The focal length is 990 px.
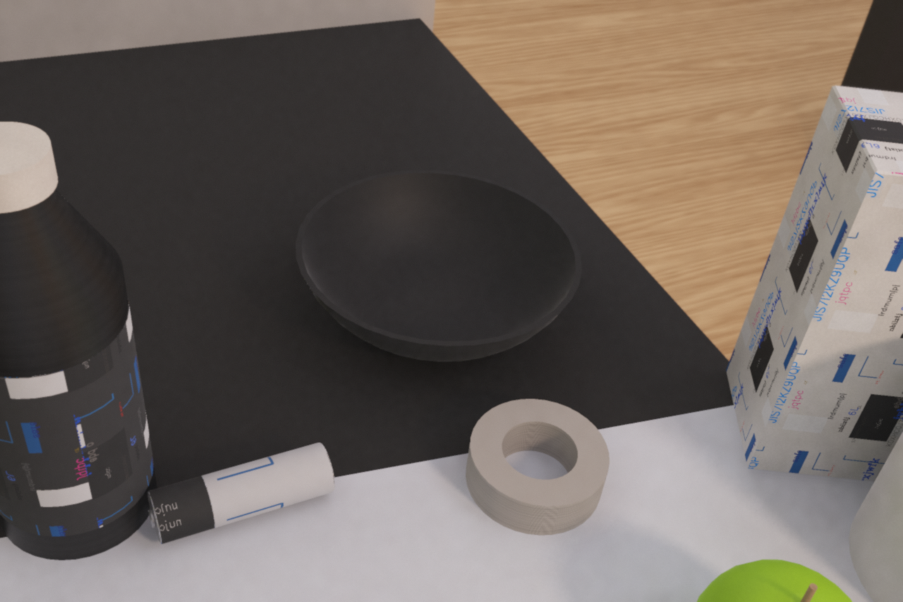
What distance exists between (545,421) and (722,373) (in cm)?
11.3

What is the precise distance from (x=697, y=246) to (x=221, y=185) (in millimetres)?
1230

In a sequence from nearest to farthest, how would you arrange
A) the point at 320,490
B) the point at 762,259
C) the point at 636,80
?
the point at 320,490
the point at 762,259
the point at 636,80

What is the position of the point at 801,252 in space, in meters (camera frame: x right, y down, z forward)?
(0.142, -0.020, 0.404)

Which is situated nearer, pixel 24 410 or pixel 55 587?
pixel 24 410

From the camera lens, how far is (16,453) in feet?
1.105

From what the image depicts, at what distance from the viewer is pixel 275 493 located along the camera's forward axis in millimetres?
390

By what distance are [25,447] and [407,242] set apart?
24.4 centimetres

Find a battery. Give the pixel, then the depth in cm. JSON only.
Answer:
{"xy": [240, 492], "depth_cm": 38.5}

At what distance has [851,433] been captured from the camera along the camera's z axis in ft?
1.392

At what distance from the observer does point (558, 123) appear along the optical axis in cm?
194.9

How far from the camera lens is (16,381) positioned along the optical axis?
315 mm

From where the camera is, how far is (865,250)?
363mm

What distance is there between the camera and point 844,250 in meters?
0.363

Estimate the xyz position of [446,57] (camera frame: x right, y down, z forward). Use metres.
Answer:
(-0.003, -0.177, 0.722)

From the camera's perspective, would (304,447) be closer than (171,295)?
Yes

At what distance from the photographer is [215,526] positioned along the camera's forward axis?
386mm

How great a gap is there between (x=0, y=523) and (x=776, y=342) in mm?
323
